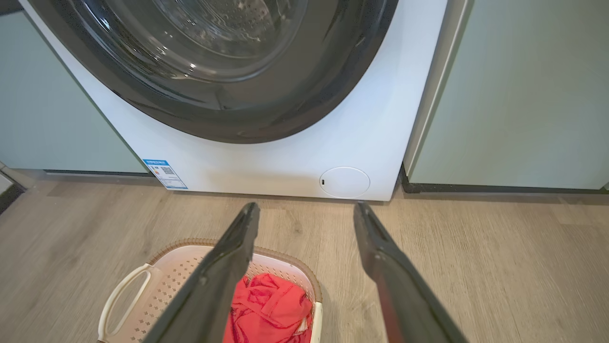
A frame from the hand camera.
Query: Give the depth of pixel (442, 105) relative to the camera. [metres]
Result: Roughly 0.379 metres from the viewpoint.
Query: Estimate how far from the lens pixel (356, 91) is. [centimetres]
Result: I'd say 35.9 centimetres.
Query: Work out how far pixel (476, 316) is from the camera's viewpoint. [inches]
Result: It's 16.3 inches away.
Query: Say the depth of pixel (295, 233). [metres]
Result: Approximately 0.563 metres.
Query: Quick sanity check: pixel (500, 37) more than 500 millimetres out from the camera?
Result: no
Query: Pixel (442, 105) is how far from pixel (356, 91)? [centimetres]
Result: About 14.9 centimetres apart.
